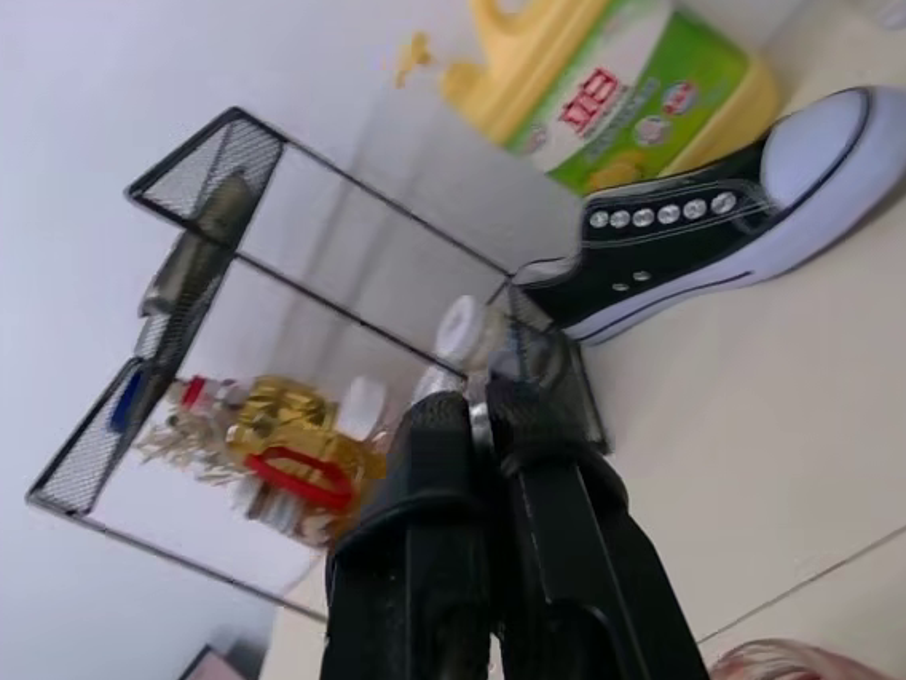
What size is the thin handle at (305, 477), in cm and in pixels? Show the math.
True size ≈ 9.8 cm
Endpoints: (246, 457), (353, 494)
Apparent size = √((353 - 246)² + (494 - 457)²) = 113 px
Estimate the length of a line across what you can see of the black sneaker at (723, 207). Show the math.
True size ≈ 7.3 cm
Endpoints: (706, 166), (754, 281)
Apparent size = √((754 - 706)² + (281 - 166)²) = 125 px
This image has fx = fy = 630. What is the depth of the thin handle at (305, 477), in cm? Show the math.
Distance from the camera = focal length · true size / apparent size = 630 · 9.8 / 113 = 54.6 cm
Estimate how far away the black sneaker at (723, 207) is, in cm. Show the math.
Distance from the camera = focal length · true size / apparent size = 630 · 7.3 / 125 = 36.8 cm
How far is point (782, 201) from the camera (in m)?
0.327
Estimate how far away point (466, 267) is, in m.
0.630
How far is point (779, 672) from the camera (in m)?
0.171
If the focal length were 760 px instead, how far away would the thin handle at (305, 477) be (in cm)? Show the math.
Distance from the camera = focal length · true size / apparent size = 760 · 9.8 / 113 = 65.9 cm
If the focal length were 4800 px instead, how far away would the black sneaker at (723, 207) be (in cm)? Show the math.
Distance from the camera = focal length · true size / apparent size = 4800 · 7.3 / 125 = 280.3 cm
